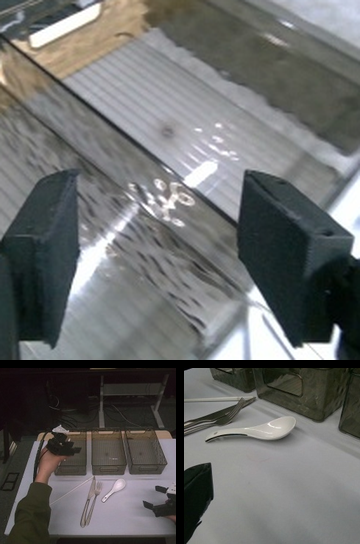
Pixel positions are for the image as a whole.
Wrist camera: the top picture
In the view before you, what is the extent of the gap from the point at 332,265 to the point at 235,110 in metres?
0.29

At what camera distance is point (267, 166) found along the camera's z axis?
0.32m

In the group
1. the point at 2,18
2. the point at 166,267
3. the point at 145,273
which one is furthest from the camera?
the point at 2,18

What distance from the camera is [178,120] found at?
334mm

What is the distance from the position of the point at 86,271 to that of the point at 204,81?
217mm

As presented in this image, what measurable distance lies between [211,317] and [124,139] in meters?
0.12

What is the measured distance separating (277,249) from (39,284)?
0.164ft

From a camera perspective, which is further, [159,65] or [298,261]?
[159,65]

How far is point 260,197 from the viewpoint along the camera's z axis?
91mm

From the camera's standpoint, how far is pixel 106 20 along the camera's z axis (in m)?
0.35

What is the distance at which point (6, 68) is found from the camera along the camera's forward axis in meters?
0.28

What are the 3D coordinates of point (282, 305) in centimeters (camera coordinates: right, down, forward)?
(2.1, 2.6, 8.3)

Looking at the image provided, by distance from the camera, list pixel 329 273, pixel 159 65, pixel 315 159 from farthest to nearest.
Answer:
pixel 159 65
pixel 315 159
pixel 329 273

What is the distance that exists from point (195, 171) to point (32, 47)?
0.17m

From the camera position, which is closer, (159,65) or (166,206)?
(166,206)

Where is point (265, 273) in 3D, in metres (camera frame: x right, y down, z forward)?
(0.019, 0.021, 0.090)

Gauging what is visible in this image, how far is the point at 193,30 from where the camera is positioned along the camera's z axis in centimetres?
34.8

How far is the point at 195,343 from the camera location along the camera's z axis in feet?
0.77

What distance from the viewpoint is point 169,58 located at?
1.244ft

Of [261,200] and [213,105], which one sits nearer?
[261,200]

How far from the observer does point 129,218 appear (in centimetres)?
21.3

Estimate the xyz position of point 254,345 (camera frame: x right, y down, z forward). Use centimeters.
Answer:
(4.5, 10.3, 24.3)

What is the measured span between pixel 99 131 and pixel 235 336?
0.508 ft
